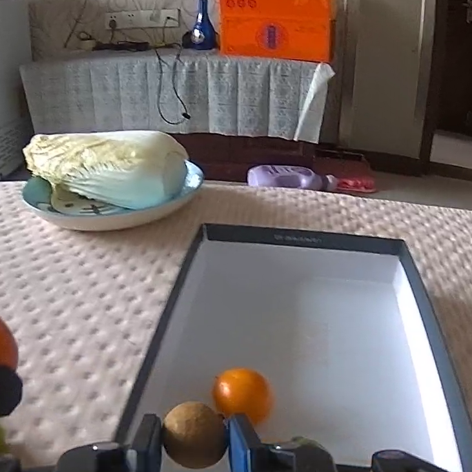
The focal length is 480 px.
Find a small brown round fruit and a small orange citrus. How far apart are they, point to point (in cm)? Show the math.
Small brown round fruit: pixel (194, 434), depth ~ 13.5 cm
Small orange citrus: pixel (242, 394), depth ~ 25.0 cm
Difference in the image plane ~ 2.8 cm
Depth difference = 25.0 - 13.5 = 11.5 cm
Total distance = sqrt(difference in the image plane**2 + depth difference**2) = sqrt(2.8**2 + 11.5**2) = 11.8 cm
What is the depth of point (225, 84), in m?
1.629
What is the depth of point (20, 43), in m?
1.855
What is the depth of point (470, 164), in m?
2.272
